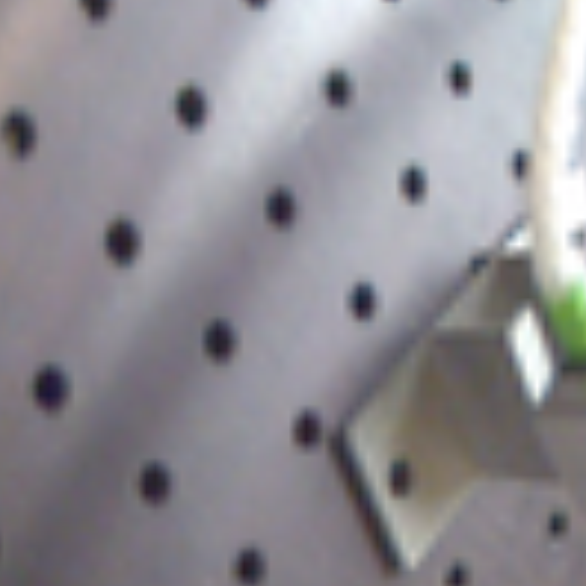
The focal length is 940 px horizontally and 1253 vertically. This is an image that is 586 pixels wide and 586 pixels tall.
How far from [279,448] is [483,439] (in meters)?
0.048

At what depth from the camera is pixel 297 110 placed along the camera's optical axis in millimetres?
192

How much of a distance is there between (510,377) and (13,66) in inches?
4.24

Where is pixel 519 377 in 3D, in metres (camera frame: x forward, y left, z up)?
(0.186, -0.046, -0.013)

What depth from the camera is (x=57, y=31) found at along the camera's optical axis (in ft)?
0.544

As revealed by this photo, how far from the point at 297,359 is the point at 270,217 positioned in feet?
0.084

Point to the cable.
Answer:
(581, 57)

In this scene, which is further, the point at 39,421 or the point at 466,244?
the point at 466,244

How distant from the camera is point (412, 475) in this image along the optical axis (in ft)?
0.657

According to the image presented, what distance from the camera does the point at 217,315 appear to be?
0.181 meters

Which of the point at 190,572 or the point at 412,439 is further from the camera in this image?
the point at 412,439

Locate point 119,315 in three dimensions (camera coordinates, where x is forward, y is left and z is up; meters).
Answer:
(0.171, 0.032, -0.003)

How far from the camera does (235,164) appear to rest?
0.184 metres

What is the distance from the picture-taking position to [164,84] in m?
0.177

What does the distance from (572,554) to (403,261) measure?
78mm

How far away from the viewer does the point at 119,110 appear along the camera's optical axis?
0.172 meters

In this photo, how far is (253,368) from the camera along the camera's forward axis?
0.185m

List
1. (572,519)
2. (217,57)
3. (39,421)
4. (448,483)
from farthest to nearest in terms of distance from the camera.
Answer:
1. (572,519)
2. (448,483)
3. (217,57)
4. (39,421)
